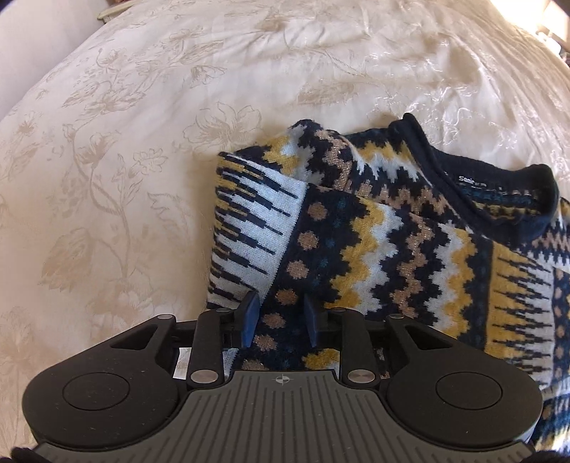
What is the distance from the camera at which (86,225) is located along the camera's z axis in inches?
6.26

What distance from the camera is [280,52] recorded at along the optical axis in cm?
23.7

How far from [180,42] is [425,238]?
1.196 feet

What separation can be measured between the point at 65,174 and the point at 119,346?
0.20 m

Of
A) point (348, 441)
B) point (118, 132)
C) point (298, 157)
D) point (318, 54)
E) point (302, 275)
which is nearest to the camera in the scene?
point (348, 441)

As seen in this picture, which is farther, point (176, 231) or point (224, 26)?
point (224, 26)

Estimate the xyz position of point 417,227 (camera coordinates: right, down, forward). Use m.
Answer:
(0.083, -0.007, 0.148)

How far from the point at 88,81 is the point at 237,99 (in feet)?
0.84

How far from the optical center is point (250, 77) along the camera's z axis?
0.706 ft

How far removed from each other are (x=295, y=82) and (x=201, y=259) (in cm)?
17.5

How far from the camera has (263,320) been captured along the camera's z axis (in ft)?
0.43

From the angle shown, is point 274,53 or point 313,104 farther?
point 274,53

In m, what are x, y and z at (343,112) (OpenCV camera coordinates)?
(0.050, -0.102, 0.194)

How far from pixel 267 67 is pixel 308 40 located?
0.09 meters

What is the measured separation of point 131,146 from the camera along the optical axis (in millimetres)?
187

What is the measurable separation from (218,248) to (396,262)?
100 millimetres

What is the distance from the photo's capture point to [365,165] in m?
0.16

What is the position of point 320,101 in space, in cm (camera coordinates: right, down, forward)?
(3.2, -11.4, 19.9)

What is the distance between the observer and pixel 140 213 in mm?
163

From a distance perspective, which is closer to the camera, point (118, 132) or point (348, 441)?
point (348, 441)

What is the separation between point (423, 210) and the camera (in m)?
0.16

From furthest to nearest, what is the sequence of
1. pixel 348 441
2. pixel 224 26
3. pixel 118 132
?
pixel 224 26, pixel 118 132, pixel 348 441

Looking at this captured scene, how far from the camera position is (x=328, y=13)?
307 millimetres
